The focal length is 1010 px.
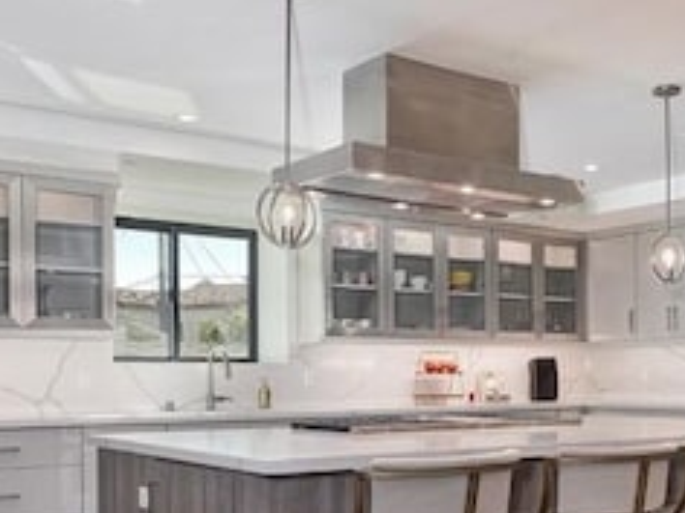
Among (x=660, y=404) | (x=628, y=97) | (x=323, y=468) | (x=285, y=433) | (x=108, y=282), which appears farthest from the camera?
(x=660, y=404)

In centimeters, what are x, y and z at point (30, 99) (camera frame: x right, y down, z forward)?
(-152, -76, 560)

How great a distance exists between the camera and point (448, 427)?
173 inches

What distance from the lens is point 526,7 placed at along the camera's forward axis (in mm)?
3791

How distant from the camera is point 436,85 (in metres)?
4.41

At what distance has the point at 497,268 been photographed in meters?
7.77

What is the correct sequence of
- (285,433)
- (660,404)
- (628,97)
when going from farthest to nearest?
1. (660,404)
2. (628,97)
3. (285,433)

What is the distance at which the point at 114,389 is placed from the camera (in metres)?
6.33

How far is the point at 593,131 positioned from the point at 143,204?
2.93m

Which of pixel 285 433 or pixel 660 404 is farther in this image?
pixel 660 404

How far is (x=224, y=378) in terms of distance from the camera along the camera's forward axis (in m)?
6.77

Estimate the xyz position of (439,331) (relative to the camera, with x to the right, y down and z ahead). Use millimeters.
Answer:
(723, 555, 7362)

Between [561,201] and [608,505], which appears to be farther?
[561,201]

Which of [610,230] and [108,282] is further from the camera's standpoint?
[610,230]

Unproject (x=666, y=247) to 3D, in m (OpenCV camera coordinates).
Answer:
(1.63, -0.05, 4.91)

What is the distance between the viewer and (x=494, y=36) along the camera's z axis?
4102 millimetres

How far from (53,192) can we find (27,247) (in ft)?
1.15

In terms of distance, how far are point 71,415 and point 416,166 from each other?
9.24 feet

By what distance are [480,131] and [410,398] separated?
3.41m

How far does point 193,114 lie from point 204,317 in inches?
66.6

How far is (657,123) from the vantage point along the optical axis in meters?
5.41

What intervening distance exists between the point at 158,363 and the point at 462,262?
2.40m

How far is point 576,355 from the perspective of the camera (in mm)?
8332
